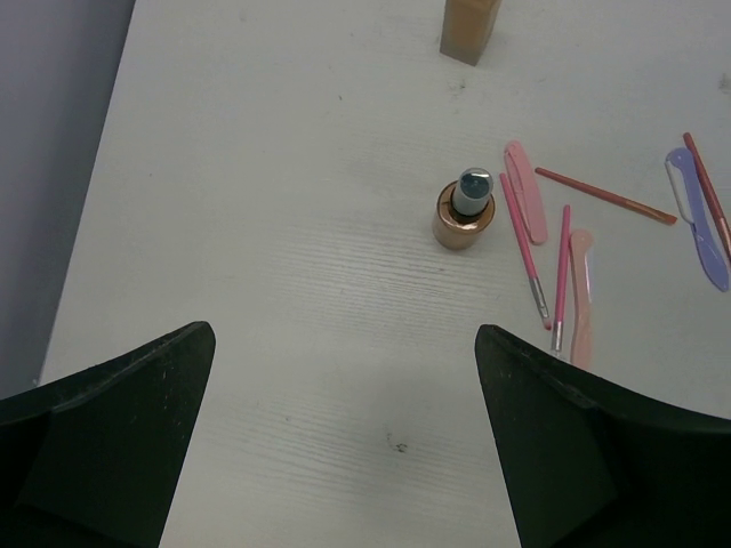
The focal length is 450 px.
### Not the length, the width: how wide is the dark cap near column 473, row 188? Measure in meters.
0.019 meters, roughly.

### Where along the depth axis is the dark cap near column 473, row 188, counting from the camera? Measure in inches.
Somewhere near 9.3 inches.

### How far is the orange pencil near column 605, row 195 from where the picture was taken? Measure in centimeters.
31.7 centimeters, roughly.

